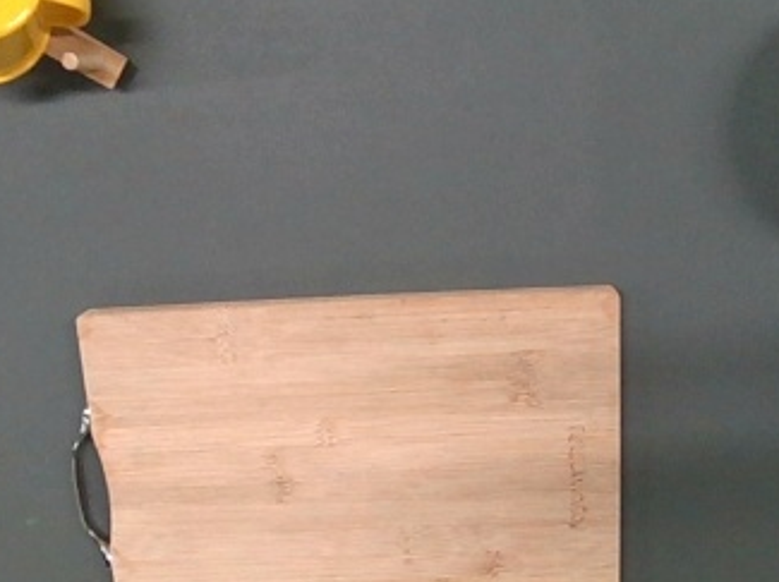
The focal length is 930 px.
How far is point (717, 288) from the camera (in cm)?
56.2
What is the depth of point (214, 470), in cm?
59.6
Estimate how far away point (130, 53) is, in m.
0.55
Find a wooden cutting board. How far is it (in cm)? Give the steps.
Location: (377, 473)
Edge pixels: (110, 484), (620, 465)
Size in the image = sqrt((620 - 110)^2 + (484 - 465)^2) = 510 px
Actual size ≈ 32.6 cm
Depth = focal length * actual size / size in the image = 930 * 32.6 / 510 = 59.4 cm
